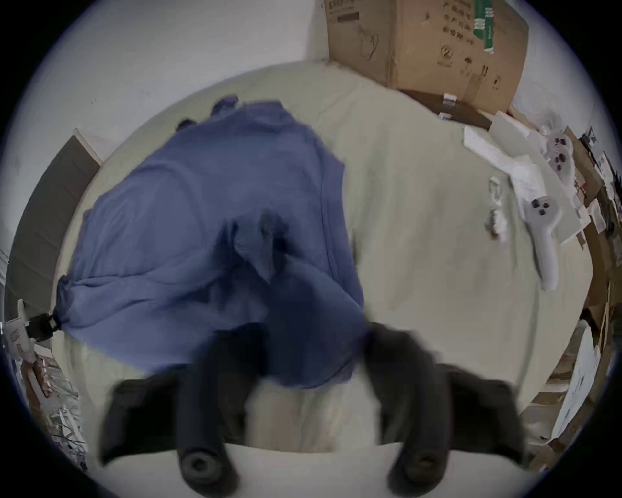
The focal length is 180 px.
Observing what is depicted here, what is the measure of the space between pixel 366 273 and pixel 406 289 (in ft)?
0.104

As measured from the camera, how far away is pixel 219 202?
224 mm

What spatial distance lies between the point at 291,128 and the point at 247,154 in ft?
0.285

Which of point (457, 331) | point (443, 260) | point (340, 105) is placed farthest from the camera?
point (340, 105)

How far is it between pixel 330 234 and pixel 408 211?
0.078m

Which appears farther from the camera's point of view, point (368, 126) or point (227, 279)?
point (368, 126)

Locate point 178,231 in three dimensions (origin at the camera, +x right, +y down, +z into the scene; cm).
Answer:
(-18.7, -2.6, 21.6)

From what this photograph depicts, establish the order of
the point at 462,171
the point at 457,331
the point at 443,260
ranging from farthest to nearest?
the point at 462,171 > the point at 443,260 > the point at 457,331

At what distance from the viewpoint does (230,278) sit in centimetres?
18.0

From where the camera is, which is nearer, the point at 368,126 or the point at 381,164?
the point at 381,164

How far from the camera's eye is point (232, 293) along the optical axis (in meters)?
0.173

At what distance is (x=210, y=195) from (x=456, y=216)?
0.301 meters

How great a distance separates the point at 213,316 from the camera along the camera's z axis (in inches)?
6.51

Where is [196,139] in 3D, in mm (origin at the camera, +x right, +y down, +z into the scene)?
(-232, -222, 281)

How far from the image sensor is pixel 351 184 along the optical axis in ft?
0.526

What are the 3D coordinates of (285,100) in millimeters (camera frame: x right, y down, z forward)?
(-46, -275, 267)

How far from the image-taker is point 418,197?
14.7cm

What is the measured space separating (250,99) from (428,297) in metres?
0.464

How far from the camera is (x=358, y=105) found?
23.5 cm

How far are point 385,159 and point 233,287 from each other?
8.25 inches

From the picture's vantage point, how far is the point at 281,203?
0.690 ft

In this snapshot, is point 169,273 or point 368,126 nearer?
point 169,273

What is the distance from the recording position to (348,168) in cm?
17.1
